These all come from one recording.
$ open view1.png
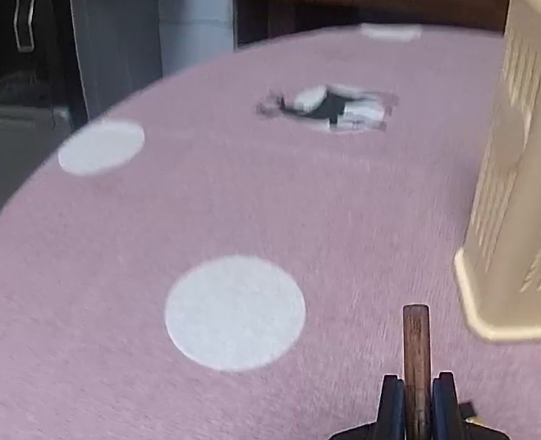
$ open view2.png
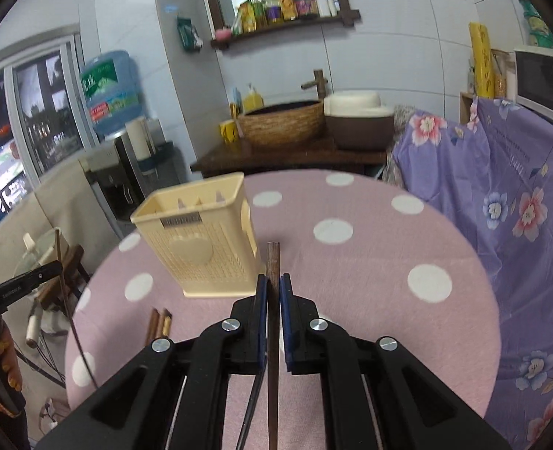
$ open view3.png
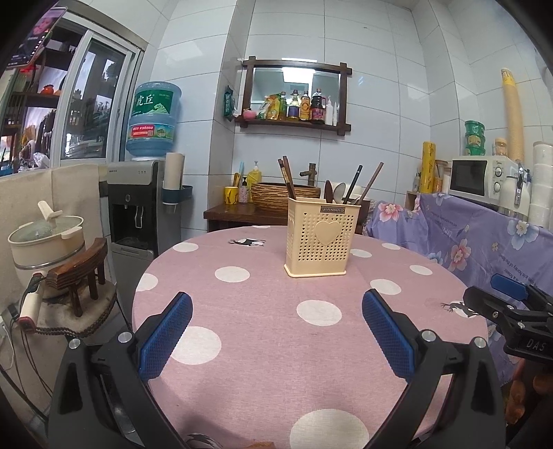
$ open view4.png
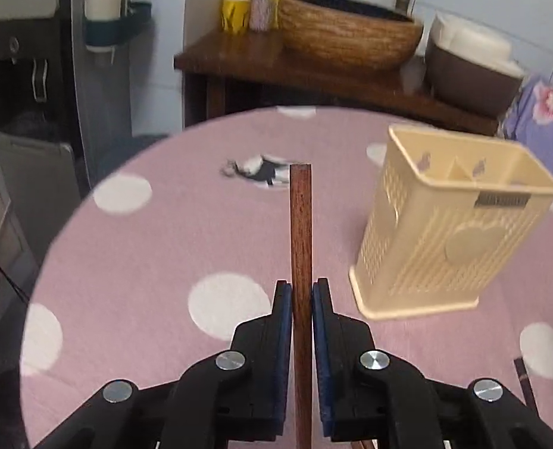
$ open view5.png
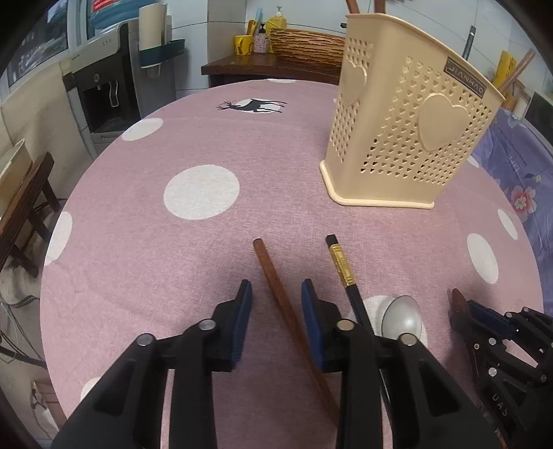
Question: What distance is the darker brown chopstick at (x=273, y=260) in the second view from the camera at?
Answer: The camera's distance to the darker brown chopstick at (x=273, y=260) in the second view comes out to 13.5 cm.

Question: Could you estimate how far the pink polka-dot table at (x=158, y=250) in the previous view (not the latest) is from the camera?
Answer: The camera's distance to the pink polka-dot table at (x=158, y=250) in the previous view (not the latest) comes out to 34.8 cm.

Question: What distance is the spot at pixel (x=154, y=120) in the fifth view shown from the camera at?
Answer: The photo places the spot at pixel (x=154, y=120) in the fifth view shown at a depth of 26.6 cm.

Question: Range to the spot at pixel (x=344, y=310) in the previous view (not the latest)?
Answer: The spot at pixel (x=344, y=310) in the previous view (not the latest) appears at a camera distance of 32.1 cm.

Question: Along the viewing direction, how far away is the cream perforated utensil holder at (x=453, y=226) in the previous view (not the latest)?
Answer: The cream perforated utensil holder at (x=453, y=226) in the previous view (not the latest) appears at a camera distance of 23.6 cm.

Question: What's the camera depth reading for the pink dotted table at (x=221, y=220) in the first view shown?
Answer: The camera depth at the pink dotted table at (x=221, y=220) in the first view shown is 29.9 cm.

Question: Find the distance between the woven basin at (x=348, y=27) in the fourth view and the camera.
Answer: The camera's distance to the woven basin at (x=348, y=27) in the fourth view comes out to 70.1 cm.

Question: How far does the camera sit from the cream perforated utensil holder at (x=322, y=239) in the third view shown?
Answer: The depth of the cream perforated utensil holder at (x=322, y=239) in the third view shown is 41.6 cm.

